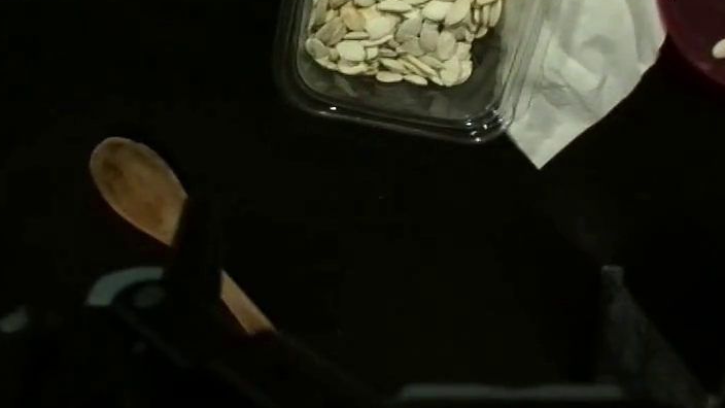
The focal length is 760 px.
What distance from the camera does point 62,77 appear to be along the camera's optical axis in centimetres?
44.5

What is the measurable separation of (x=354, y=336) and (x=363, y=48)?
0.218 meters

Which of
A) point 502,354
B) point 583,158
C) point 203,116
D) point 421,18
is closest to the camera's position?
point 421,18

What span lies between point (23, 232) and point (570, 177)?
1.196ft

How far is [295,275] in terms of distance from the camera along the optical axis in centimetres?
52.2

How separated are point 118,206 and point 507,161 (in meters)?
0.255

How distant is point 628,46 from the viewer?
18.76 inches

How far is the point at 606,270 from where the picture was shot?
0.552 meters

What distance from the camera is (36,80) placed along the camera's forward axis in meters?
0.443

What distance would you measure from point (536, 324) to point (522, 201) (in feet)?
0.320

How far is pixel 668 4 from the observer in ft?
1.544

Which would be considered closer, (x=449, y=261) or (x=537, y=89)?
(x=537, y=89)

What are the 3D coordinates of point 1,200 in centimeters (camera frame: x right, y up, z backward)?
(-23.5, 0.2, -47.1)

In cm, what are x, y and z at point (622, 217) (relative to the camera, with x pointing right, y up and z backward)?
(17.4, -0.8, -53.8)

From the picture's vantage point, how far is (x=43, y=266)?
0.495 meters

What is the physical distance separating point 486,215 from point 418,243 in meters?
0.049

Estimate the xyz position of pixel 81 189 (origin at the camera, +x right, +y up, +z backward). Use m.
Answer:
(-0.182, 0.009, -0.476)

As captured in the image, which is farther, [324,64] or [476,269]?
[476,269]

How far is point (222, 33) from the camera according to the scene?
0.448m

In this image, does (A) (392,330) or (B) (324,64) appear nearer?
(B) (324,64)

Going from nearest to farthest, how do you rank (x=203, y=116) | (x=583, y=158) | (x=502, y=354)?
1. (x=203, y=116)
2. (x=583, y=158)
3. (x=502, y=354)

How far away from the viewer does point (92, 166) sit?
459 mm

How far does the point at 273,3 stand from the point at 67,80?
0.136 m
